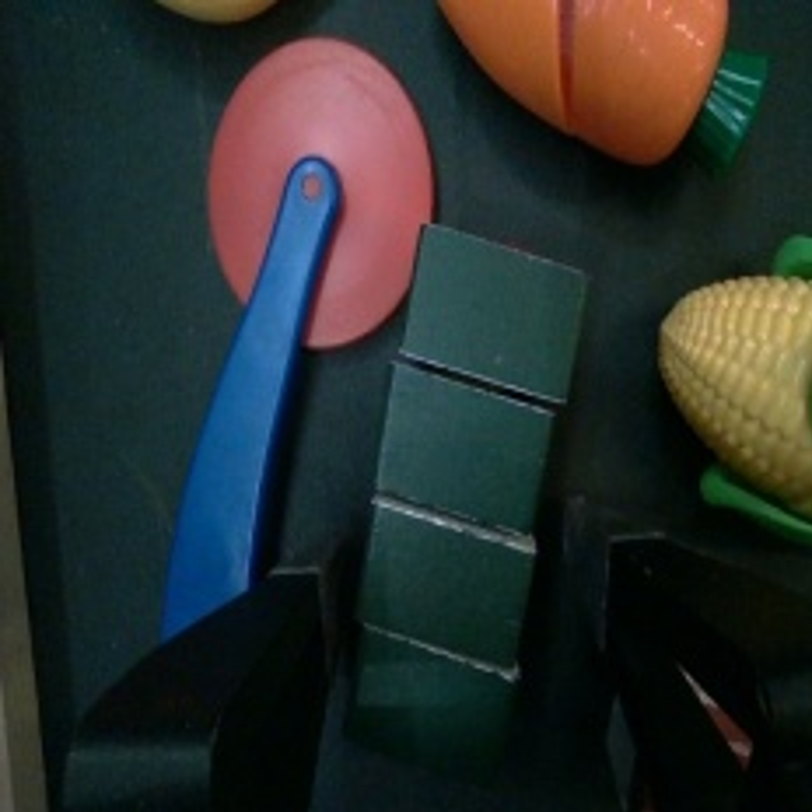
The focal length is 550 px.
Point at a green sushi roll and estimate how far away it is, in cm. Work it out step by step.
Position in the image: (456, 456)
Edges: (375, 487), (534, 515)
Size in pixels = √((534 − 375)² + (515 − 487)²) = 161 px
Physical size ≈ 3.4 cm
Distance from the camera = focal length × physical size ÷ size in pixels = 550 × 3.4 ÷ 161 = 11.6 cm
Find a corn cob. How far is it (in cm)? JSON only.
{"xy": [782, 379], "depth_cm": 11.0}
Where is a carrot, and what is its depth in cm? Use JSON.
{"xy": [593, 64], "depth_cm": 11.5}
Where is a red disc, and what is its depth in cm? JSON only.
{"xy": [376, 183], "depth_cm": 13.6}
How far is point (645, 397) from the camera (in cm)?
14.6
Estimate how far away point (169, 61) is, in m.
0.14
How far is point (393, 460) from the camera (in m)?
0.12
